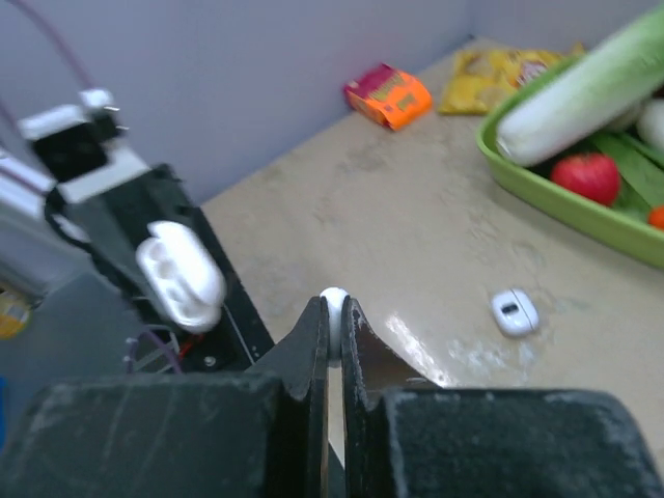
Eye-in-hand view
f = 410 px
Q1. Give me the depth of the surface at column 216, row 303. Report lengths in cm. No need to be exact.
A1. 23 centimetres

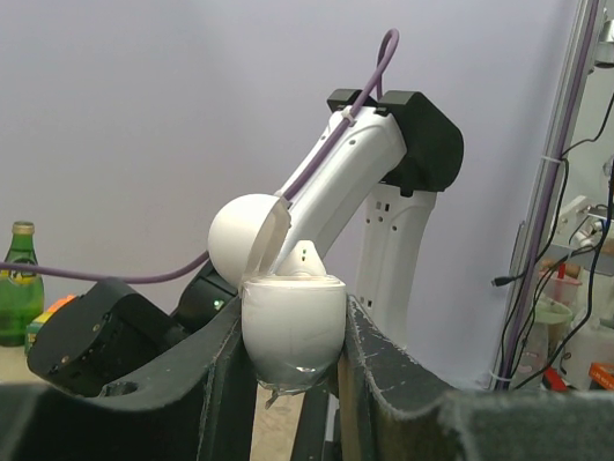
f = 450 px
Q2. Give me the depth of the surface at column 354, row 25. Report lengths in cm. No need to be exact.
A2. 75 centimetres

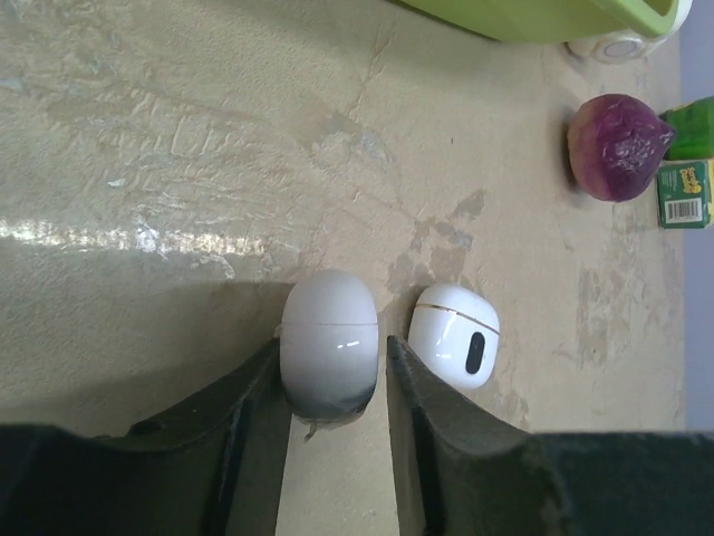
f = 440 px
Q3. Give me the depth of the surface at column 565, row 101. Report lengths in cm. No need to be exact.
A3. 33 centimetres

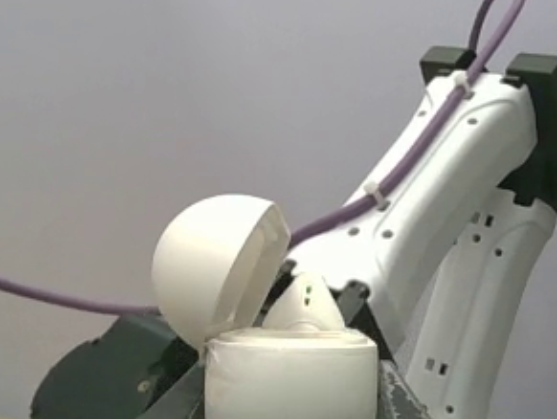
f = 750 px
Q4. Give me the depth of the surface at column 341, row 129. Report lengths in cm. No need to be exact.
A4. 78 centimetres

